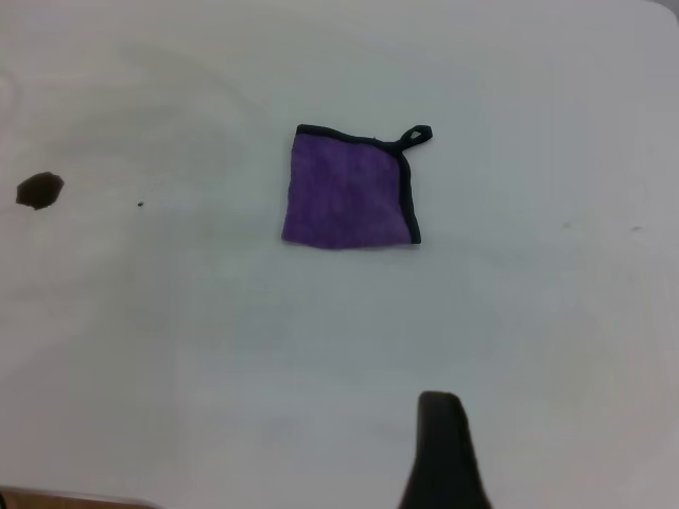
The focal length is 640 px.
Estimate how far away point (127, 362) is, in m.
0.49
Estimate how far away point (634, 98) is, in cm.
63.2
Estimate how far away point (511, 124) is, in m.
0.61
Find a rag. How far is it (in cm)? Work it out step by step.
Location: (348, 191)
Opposite edges: (291, 178), (411, 191)
Apparent size = √((411 - 291)² + (191 - 178)²) = 121 px
Actual size ≈ 10.7 cm
Distance from the camera = focal length · actual size / apparent size = 640 · 10.7 / 121 = 56.6 cm
